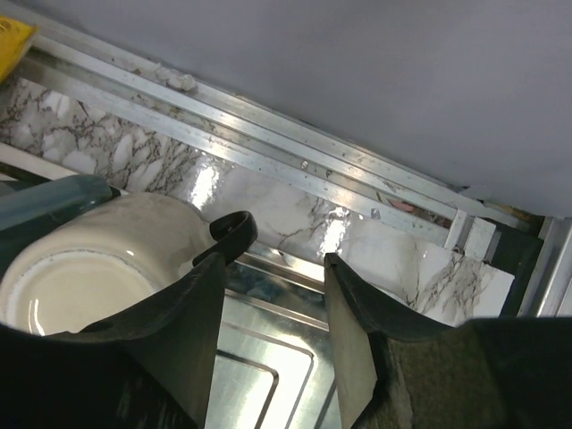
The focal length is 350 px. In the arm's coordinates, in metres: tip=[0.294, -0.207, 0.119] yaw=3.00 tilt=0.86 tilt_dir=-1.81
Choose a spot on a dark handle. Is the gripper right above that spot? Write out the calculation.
Dark handle: at (235, 231)
Going straight down, the gripper lands at: (263, 241)
Offset right in the image ≈ -0.017 m
Offset up in the image ≈ 0.011 m
Image right, in the arm's axes = (cos(yaw), sin(yaw)) = (cos(3.00), sin(3.00)) = (-0.990, 0.141)
Image up, in the arm's axes = (-sin(yaw), cos(yaw)) = (-0.141, -0.990)
Move = offset right × image right + offset up × image up = -0.017 × (-0.990, 0.141) + 0.011 × (-0.141, -0.990) = (0.015, -0.013) m
Goal = tip + move = (0.294, -0.207) + (0.015, -0.013) = (0.309, -0.220) m
Length of the move = √(0.015² + (-0.013)²) = 0.01985 m
Lined up (within 0.02 m)? 0.01985 < 0.02, so yes
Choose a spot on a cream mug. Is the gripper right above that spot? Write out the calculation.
Cream mug: at (130, 248)
Going straight down, the gripper lands at: (263, 241)
Offset right in the image ≈ -0.061 m
Offset up in the image ≈ 0.007 m
Image right, in the arm's axes = (cos(yaw), sin(yaw)) = (cos(3.00), sin(3.00)) = (-0.990, 0.141)
Image up, in the arm's axes = (-sin(yaw), cos(yaw)) = (-0.141, -0.990)
Move = offset right × image right + offset up × image up = -0.061 × (-0.990, 0.141) + 0.007 × (-0.141, -0.990) = (0.059, -0.016) m
Goal = tip + move = (0.294, -0.207) + (0.059, -0.016) = (0.353, -0.223) m
Length of the move = √(0.059² + (-0.016)²) = 0.061 m
Lined up (within 0.02 m)? 0.061 ≥ 0.02, so no
